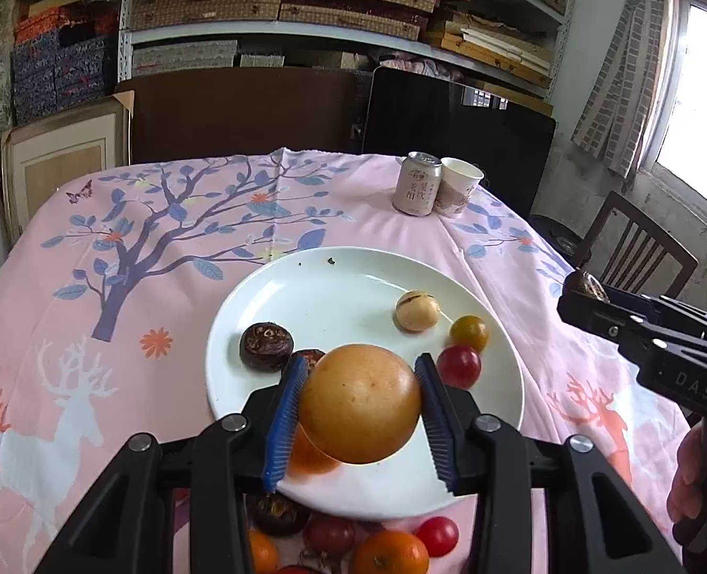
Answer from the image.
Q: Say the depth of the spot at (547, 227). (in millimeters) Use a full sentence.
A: Relative to the camera, the spot at (547, 227) sits at a depth of 1342 mm.
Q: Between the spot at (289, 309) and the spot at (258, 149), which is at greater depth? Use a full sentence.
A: Between the spot at (289, 309) and the spot at (258, 149), the more distant from the lens is the spot at (258, 149).
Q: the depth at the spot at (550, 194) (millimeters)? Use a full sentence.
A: In this image, the depth of the spot at (550, 194) is roughly 1443 mm.
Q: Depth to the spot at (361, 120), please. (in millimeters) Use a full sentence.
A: From the viewpoint of this photo, the spot at (361, 120) is 1120 mm away.
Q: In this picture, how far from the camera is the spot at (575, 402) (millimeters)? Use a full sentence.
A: The z-distance from the camera to the spot at (575, 402) is 261 mm.
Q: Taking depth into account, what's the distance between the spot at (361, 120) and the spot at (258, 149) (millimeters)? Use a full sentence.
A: A string stretched from the spot at (361, 120) to the spot at (258, 149) would measure 407 mm.
